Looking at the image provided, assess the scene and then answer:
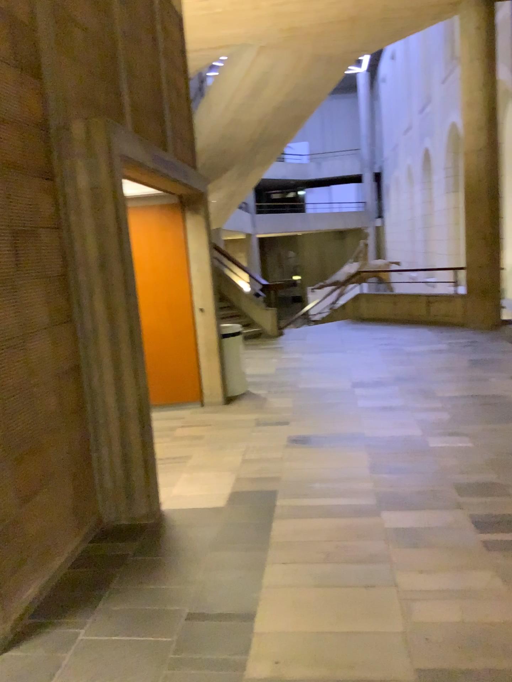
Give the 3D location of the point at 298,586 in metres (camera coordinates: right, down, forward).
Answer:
(0.20, 1.13, 2.53)

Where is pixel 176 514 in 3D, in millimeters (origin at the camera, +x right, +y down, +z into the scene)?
(-463, 1062, 3338)

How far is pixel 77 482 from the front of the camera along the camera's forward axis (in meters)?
3.05

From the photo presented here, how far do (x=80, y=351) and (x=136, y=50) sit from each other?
245 cm

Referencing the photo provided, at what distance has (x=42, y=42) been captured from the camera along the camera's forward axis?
287 centimetres

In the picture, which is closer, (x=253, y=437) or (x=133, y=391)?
(x=133, y=391)

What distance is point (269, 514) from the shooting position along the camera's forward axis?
326cm

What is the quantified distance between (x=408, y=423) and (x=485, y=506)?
4.87ft

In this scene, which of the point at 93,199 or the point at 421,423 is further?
the point at 421,423

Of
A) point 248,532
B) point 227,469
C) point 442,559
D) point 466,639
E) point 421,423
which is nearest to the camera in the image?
point 466,639

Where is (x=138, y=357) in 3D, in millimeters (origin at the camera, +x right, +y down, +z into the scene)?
(-660, 134, 3229)

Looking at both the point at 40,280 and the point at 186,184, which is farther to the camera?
the point at 186,184

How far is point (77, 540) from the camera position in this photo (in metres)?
2.98

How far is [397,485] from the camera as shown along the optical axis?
3.51 meters

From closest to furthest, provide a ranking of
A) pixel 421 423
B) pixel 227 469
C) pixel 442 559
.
pixel 442 559 → pixel 227 469 → pixel 421 423

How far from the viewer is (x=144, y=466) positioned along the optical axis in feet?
10.9

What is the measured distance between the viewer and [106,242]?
10.2ft

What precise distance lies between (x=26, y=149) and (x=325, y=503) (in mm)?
2488

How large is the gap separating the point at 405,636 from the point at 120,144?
2.79m

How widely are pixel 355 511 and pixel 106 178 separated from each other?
2.31m

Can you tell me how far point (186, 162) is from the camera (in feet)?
15.0

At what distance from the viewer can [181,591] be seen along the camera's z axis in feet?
8.43

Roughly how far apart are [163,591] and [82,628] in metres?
0.37
